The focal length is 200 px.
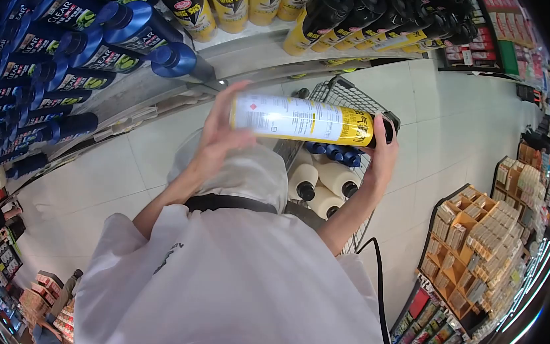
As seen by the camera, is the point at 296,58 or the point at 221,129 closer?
the point at 221,129

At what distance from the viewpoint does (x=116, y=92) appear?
16.67 inches

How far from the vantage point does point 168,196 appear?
1.031ft

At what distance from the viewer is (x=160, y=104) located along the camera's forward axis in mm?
782

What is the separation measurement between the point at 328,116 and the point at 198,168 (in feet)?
0.692

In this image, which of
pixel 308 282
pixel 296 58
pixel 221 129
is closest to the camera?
pixel 308 282

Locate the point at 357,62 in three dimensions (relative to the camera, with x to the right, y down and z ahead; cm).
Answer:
(41.0, -52.8, 83.6)

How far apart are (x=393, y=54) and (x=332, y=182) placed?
532mm

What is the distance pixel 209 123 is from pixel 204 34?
0.241 m

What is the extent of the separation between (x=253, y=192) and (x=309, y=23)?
0.341 meters

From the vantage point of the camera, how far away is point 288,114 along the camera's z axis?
27.7cm

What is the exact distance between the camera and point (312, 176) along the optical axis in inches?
29.50

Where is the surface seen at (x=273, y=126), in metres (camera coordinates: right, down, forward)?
(-0.002, -0.063, 0.279)

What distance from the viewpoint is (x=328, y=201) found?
77.8 centimetres

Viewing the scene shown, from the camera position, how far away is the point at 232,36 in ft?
1.303

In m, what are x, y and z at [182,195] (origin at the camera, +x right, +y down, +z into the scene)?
(-0.156, 0.039, 0.320)

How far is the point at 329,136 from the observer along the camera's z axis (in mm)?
303

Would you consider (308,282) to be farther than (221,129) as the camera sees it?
No

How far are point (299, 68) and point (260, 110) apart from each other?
2.344ft

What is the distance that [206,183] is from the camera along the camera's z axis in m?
0.391

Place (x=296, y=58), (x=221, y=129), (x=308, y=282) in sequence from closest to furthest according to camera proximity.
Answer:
1. (x=308, y=282)
2. (x=221, y=129)
3. (x=296, y=58)

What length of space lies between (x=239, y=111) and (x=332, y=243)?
0.323 metres
